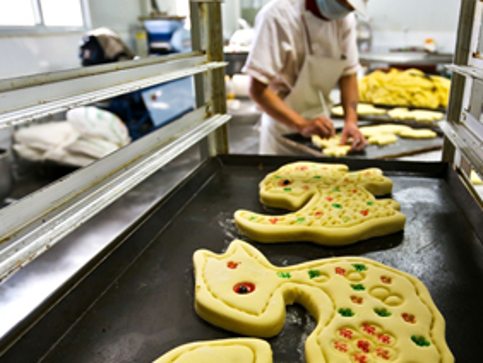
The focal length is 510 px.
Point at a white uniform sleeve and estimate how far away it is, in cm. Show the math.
Position in the image: (269, 48)
Endpoints: (264, 83), (273, 12)
Span in the image = √((273 − 264)² + (83 − 12)²) = 72 px
Actual span ≈ 27.2 cm
Depth = focal length × actual span / span in the image = 510 × 27.2 / 72 = 192.7 cm
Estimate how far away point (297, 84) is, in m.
2.15
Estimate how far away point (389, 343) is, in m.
0.91
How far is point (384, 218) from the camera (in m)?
1.23
